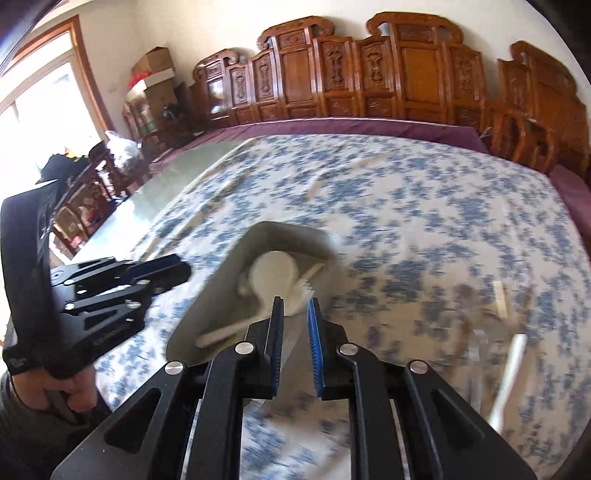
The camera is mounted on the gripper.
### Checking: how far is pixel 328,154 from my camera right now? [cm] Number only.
51.1

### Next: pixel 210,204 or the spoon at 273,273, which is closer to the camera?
spoon at 273,273

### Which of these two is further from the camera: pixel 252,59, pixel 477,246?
pixel 252,59

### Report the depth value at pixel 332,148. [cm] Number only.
53.2

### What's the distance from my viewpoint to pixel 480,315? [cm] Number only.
18.6

